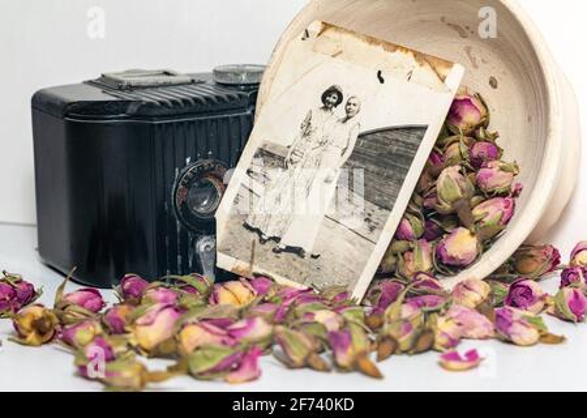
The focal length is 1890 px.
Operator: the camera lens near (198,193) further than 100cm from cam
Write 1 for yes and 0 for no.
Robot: 0
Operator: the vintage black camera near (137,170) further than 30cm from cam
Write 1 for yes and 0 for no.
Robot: 1
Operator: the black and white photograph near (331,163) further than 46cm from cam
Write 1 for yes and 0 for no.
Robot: 1
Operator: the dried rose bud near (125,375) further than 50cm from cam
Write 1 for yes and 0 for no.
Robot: 1
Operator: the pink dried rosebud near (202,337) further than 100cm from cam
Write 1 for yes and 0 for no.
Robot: 0
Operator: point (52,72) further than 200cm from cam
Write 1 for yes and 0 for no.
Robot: 0
